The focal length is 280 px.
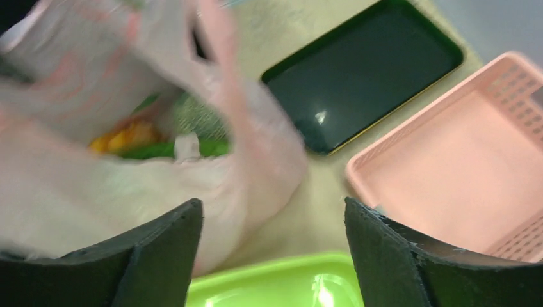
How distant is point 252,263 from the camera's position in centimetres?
40.0

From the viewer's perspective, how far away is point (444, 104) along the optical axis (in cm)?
39.9

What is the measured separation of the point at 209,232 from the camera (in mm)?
276

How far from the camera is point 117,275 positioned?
0.068 m

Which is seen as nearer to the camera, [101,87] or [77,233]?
[77,233]

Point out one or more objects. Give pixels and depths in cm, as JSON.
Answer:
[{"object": "pink basket", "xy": [461, 166], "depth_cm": 41.4}, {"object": "black tray", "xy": [362, 71], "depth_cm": 47.3}]

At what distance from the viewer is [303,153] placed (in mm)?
431

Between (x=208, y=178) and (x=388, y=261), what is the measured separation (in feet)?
0.746

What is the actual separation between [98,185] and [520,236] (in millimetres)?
511

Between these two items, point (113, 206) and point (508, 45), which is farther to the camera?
point (508, 45)

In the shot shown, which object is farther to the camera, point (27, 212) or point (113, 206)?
point (113, 206)

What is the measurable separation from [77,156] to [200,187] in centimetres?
11.8

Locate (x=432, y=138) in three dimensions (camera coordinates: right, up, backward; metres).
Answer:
(0.242, 0.030, -0.430)

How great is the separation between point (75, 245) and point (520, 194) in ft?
1.843

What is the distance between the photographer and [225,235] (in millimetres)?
283

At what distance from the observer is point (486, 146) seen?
1.376 feet

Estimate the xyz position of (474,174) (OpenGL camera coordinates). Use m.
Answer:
(0.295, -0.026, -0.409)

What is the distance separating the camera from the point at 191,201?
0.134m
